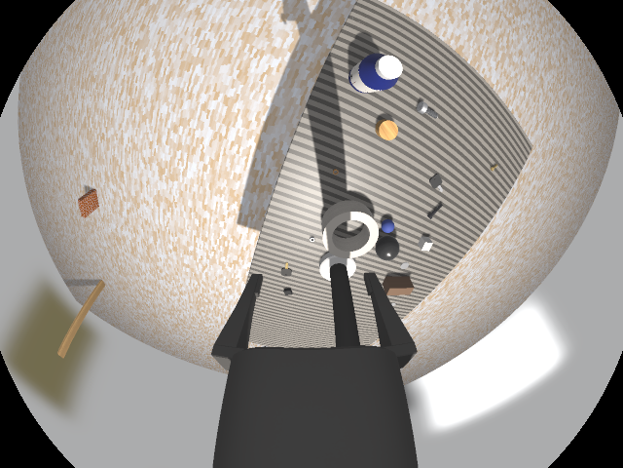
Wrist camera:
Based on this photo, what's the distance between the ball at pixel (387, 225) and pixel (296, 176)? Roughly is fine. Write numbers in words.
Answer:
twenty-one centimetres
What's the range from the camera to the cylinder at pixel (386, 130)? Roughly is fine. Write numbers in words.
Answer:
thirty-one centimetres
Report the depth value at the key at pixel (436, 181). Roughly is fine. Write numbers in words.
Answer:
thirty-eight centimetres
